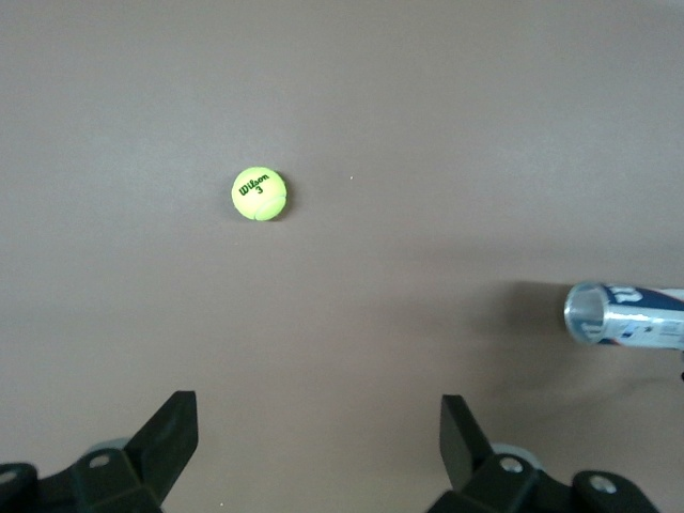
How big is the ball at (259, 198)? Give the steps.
Physical size ~ 6.7 cm
Edges: (259, 167), (259, 220)
Size in the image = 220 - 167 = 53 px
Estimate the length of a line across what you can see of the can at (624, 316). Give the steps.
Physical size ~ 7.8 cm
Edges: (623, 345), (626, 285)
Size in the image = sqrt((626 - 623)**2 + (345 - 285)**2) = 60 px
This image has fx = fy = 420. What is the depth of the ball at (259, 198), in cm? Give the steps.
Depth = focal length * physical size / size in the image = 420 * 6.7 / 53 = 53.1 cm
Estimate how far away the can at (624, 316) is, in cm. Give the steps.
Depth = focal length * physical size / size in the image = 420 * 7.8 / 60 = 54.6 cm
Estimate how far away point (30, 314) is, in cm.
59.0
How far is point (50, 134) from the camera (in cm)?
55.5
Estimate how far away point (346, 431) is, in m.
0.619
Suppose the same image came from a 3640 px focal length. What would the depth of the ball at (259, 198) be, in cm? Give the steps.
Depth = focal length * physical size / size in the image = 3640 * 6.7 / 53 = 460.2 cm
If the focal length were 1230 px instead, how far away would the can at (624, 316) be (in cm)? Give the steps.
Depth = focal length * physical size / size in the image = 1230 * 7.8 / 60 = 159.9 cm
